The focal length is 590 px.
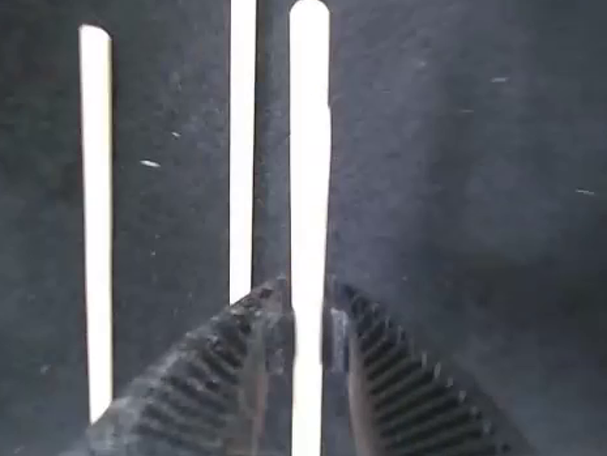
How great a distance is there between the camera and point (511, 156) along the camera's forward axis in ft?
0.529

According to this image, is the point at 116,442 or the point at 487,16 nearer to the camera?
the point at 116,442

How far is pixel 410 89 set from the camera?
0.157 m

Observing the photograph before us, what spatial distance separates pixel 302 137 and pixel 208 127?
2.5 centimetres

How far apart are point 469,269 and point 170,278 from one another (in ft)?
0.288

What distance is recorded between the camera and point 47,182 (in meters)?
0.170

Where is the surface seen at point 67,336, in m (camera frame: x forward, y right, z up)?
(0.184, -0.071, -0.032)

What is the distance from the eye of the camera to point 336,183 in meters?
0.166

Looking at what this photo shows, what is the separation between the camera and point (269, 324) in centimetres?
11.8

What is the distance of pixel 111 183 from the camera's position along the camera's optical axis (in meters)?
0.169

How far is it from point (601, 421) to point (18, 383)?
0.183m

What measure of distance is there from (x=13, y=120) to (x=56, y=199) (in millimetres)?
23

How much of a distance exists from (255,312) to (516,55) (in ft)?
0.317

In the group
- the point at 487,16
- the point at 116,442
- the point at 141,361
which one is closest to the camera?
the point at 116,442

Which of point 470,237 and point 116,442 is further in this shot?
point 470,237

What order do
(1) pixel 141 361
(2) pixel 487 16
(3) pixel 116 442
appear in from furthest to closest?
(1) pixel 141 361 > (2) pixel 487 16 > (3) pixel 116 442

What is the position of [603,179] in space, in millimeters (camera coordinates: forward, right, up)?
(162, 84, 14)

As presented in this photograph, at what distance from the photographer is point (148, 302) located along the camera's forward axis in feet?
0.587

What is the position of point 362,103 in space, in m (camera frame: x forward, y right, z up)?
(0.159, 0.016, 0.034)

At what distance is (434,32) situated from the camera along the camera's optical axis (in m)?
0.152

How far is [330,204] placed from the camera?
0.168 meters

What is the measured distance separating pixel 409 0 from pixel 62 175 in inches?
4.14
